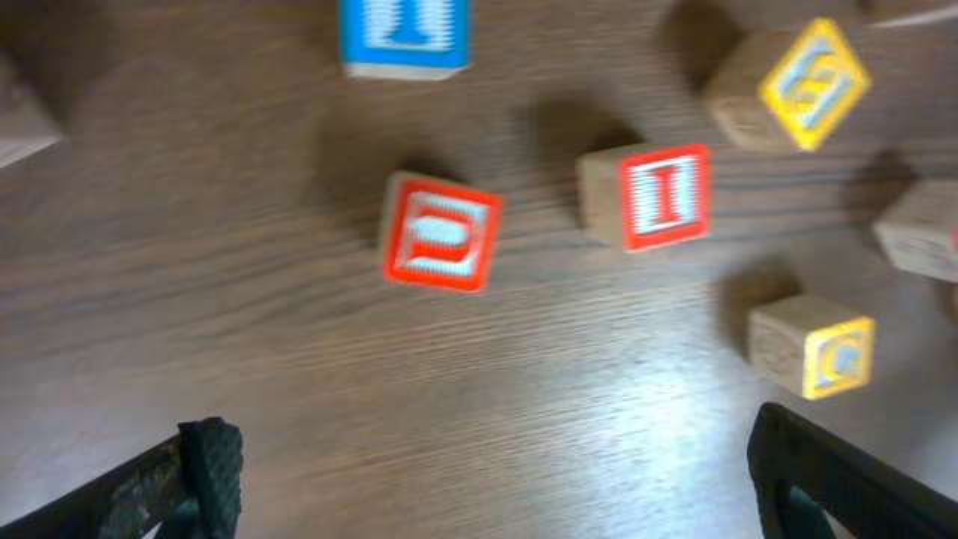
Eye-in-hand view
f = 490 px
1. Robot, how far forward along the approach axis is the block at [810, 336] from your fingertips, in inches? Roughly is fine.
Around 3 inches
2. Camera view: the cube at [644, 180] left or right of the gripper?
Right
3. How far should you strafe to line up with the block at [810, 336], in inches? Roughly is fine.
Right: 5 inches
4. Give the depth of the cube at [644, 180] relative to the camera. In inches, please. Roughly is fine.
Around 6 inches
